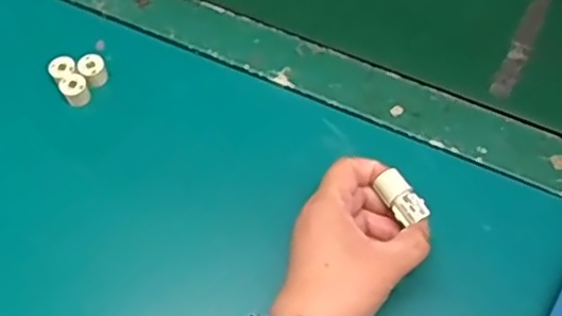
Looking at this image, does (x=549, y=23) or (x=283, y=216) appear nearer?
(x=283, y=216)

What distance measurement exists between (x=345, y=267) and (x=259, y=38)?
24.5 cm

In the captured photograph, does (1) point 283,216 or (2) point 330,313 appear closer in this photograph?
(2) point 330,313

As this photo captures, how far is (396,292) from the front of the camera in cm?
47.3

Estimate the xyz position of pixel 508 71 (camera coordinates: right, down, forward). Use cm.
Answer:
(18.8, -7.1, 57.9)

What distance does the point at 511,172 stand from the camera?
20.24 inches

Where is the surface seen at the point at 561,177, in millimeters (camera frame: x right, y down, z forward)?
(207, 14, 515)

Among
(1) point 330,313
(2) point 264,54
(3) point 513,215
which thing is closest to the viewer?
(1) point 330,313

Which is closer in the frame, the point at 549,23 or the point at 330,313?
the point at 330,313

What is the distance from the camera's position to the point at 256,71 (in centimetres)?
57.0

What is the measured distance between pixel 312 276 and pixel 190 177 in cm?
15.5

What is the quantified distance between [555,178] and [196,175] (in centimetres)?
26.6

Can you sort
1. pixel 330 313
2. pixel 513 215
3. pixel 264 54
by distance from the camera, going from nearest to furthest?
pixel 330 313
pixel 513 215
pixel 264 54

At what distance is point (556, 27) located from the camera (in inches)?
23.21

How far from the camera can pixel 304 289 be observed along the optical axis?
41.7 centimetres

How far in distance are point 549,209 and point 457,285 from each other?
0.09 metres

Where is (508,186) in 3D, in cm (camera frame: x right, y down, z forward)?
(16.6, 2.1, 51.1)

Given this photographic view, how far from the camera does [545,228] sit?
49.7 centimetres

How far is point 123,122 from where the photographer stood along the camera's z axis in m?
0.56

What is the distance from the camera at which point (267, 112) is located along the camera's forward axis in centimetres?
55.3

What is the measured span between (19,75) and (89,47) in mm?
60

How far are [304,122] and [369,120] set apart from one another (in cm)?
5.0

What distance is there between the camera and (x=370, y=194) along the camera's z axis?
0.47 meters
